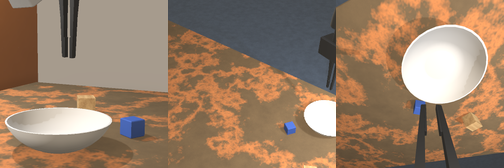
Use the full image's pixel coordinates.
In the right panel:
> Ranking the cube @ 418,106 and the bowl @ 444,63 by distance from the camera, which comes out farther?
The cube.
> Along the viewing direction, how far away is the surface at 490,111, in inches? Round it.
About 13 in.
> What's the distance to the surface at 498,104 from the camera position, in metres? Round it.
About 0.32 m.
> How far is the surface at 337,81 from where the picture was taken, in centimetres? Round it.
About 27 cm.
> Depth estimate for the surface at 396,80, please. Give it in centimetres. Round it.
About 27 cm.
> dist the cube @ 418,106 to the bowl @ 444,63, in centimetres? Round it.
About 14 cm.
